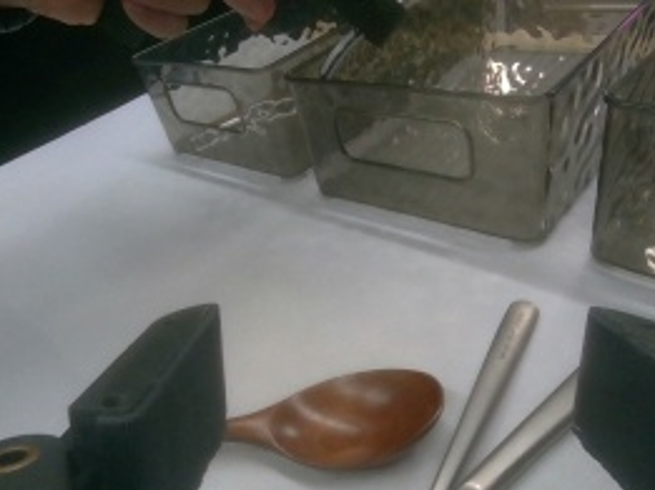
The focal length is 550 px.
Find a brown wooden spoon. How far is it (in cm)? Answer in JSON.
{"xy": [350, 423], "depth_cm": 19.3}
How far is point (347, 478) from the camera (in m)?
0.196
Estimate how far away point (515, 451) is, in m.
0.186
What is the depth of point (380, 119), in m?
0.279
